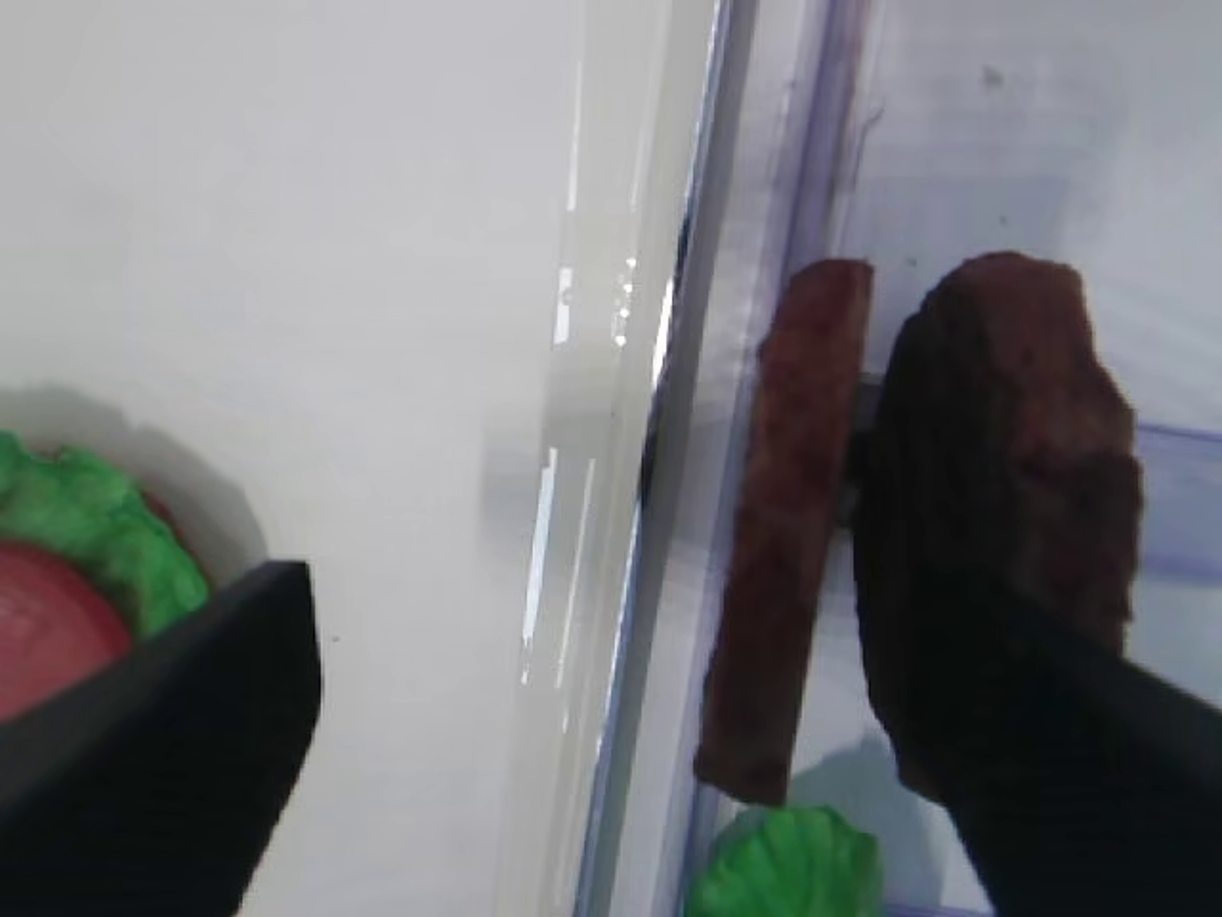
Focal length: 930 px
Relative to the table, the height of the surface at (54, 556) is 23 mm.
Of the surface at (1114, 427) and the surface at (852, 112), the surface at (852, 112) is lower.
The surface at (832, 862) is 27 mm above the table.
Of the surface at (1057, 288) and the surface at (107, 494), the surface at (107, 494) is lower.
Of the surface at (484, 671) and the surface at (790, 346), the surface at (484, 671) is lower.
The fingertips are 91 mm off the table.
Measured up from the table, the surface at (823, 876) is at 25 mm.
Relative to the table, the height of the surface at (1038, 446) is 91 mm.
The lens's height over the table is 207 mm.
